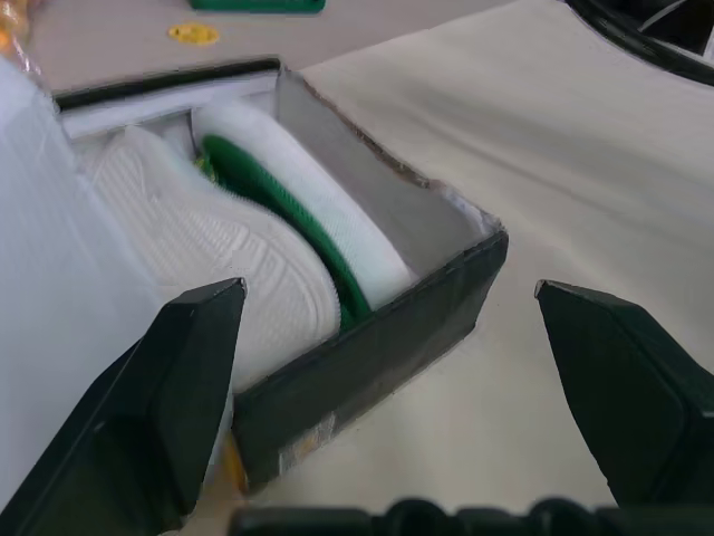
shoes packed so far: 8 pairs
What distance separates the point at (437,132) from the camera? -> Approximately 35.6 cm
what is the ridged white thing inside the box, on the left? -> looks like a shoe sole
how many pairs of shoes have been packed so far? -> 8 pairs have been packed so far.
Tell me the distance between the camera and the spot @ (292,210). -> Approximately 19.2 cm
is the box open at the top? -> yes, the box is open and you can see inside it.
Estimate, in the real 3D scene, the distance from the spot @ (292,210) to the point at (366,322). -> Approximately 7.5 cm
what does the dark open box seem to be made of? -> cardboard
